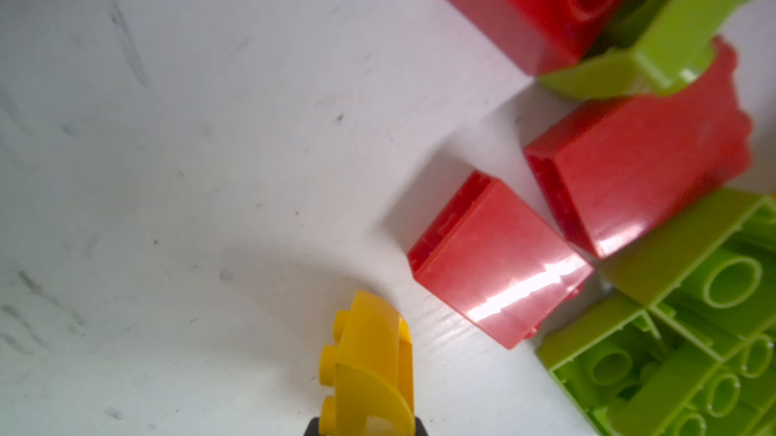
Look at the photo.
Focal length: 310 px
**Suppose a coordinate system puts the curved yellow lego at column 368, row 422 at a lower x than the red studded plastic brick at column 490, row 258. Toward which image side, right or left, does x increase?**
right

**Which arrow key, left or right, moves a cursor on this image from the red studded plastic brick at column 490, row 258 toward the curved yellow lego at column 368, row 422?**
left

